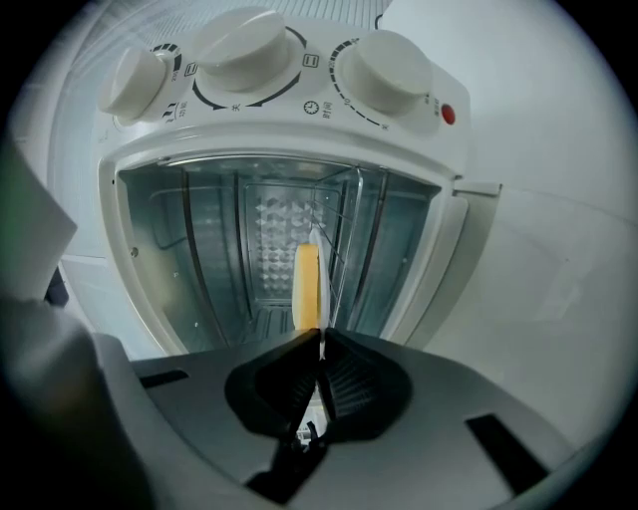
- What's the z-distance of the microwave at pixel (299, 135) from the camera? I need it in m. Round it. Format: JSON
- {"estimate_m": 0.06}
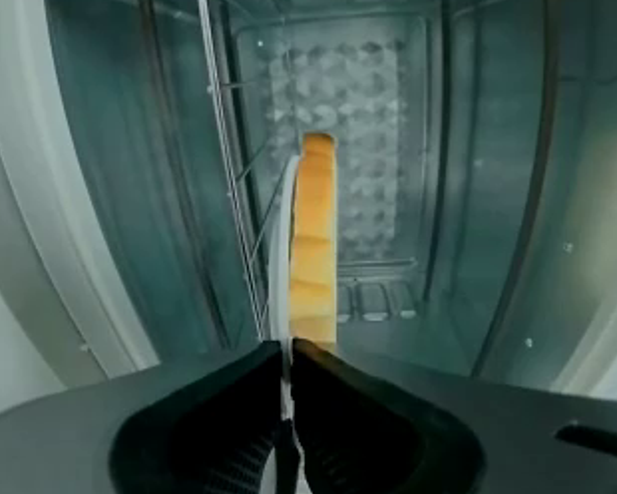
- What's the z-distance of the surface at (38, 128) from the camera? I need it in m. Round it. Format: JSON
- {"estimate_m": 0.07}
